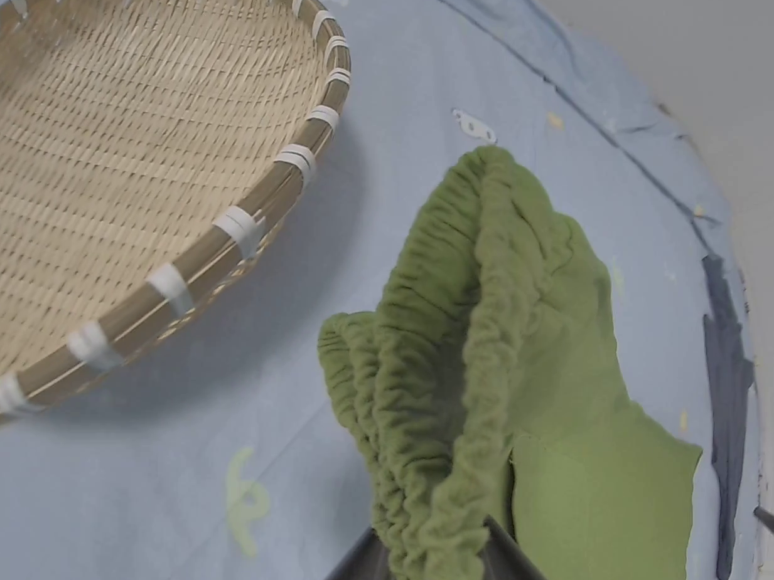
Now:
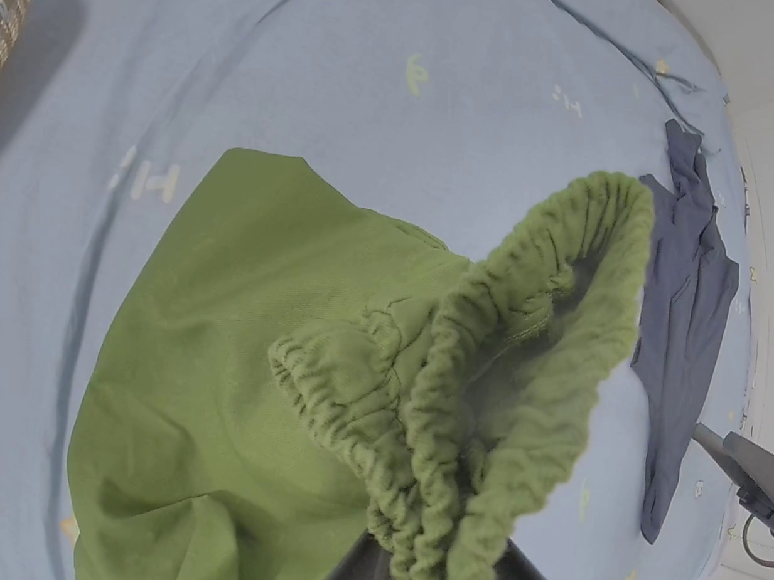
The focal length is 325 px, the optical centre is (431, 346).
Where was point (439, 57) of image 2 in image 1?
[622, 258]
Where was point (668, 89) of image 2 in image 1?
[701, 228]
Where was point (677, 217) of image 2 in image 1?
[723, 344]
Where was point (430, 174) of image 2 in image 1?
[639, 365]
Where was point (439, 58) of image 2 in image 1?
[622, 259]
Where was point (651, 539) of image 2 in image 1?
out of view
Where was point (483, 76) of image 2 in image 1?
[640, 270]
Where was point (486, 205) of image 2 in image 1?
[658, 380]
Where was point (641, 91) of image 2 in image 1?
[689, 237]
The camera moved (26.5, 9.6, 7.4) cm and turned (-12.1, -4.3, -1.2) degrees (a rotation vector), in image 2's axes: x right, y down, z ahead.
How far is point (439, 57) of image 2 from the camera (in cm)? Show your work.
Match in image 1: (622, 258)
Lens distortion: too large to triangulate
Estimated depth ~ 24.7 cm
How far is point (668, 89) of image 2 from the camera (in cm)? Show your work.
Match in image 1: (701, 228)
Lens distortion: too large to triangulate
Estimated depth ~ 43.9 cm
